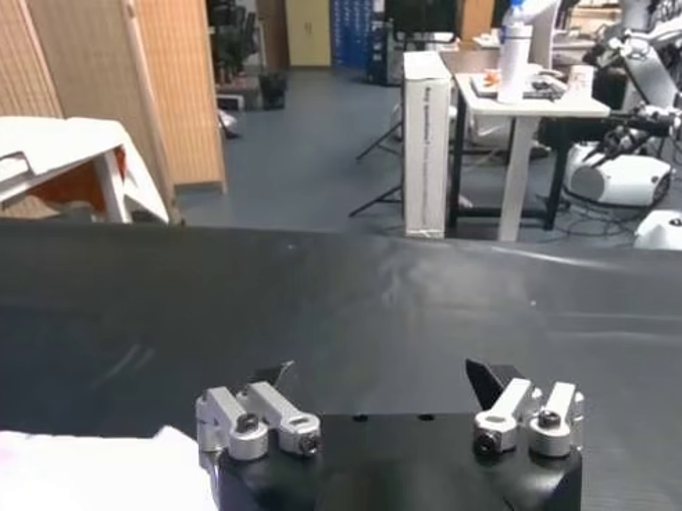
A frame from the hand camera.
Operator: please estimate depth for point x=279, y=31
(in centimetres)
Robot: 693.4 centimetres
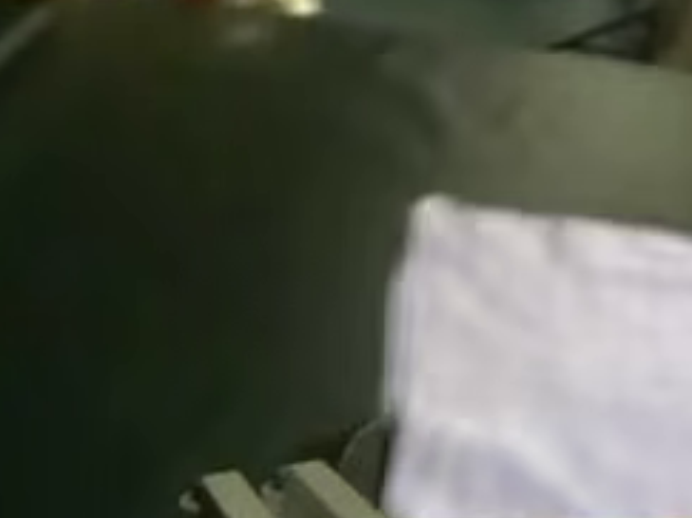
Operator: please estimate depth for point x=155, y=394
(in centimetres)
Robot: 37.1 centimetres
